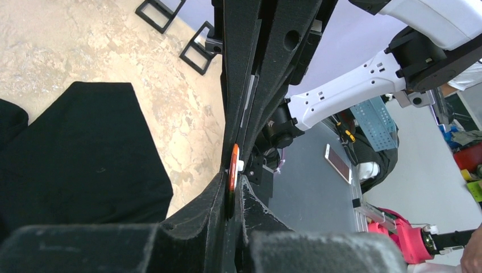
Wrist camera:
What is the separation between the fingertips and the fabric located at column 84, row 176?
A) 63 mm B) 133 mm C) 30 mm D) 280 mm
D
